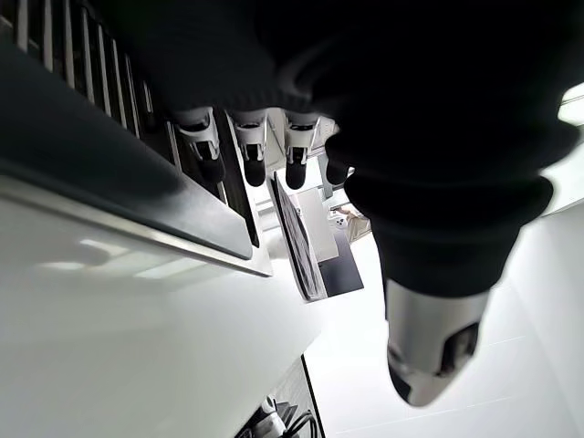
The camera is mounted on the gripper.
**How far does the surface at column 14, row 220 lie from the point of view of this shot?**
From the viewpoint of this photo, the surface at column 14, row 220 is 62 millimetres away.

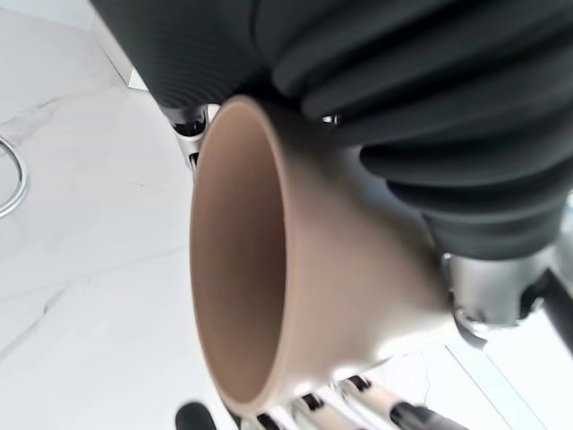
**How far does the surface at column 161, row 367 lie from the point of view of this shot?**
From the viewpoint of this photo, the surface at column 161, row 367 is 572 millimetres away.

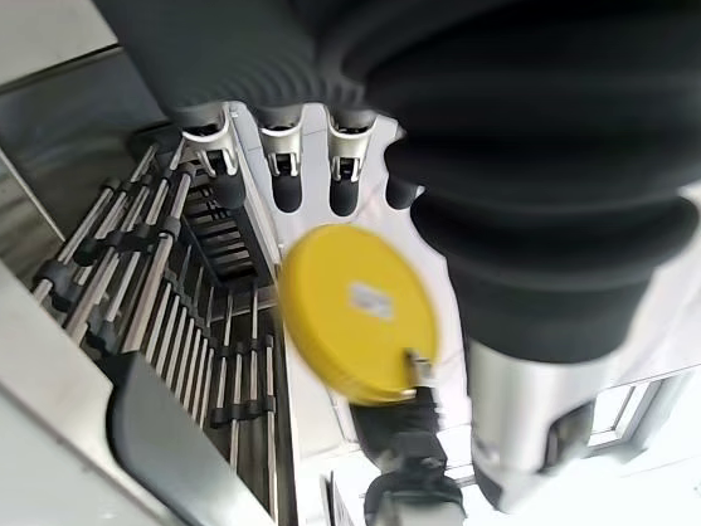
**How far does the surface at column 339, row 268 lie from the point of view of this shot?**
From the viewpoint of this photo, the surface at column 339, row 268 is 381 millimetres away.

